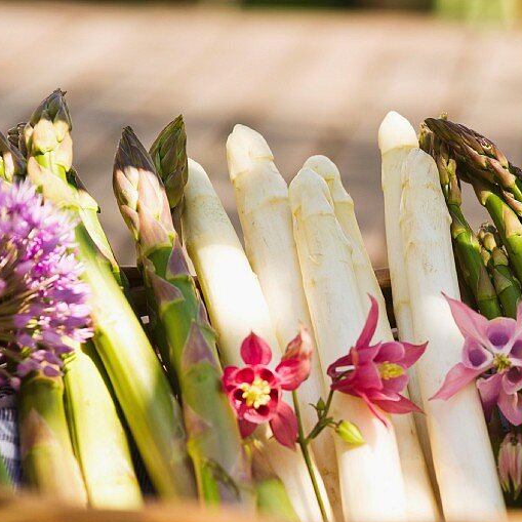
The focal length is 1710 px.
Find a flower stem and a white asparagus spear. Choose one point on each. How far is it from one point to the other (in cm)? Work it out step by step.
Flower stem: at (311, 465), depth ~ 61.3 cm
White asparagus spear: at (278, 268), depth ~ 66.4 cm
Offset across the image ~ 7.6 cm
Depth offset = 66.4 - 61.3 = 5.1 cm
Total distance = sqrt(offset across the image**2 + depth offset**2) = sqrt(7.6**2 + 5.1**2) = 9.2 cm
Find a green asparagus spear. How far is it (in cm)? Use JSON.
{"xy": [112, 311], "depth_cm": 62.3}
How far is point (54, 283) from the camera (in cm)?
60.1
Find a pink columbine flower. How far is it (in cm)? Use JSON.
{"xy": [508, 356], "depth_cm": 63.4}
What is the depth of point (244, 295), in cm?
64.5
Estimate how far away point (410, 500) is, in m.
0.619
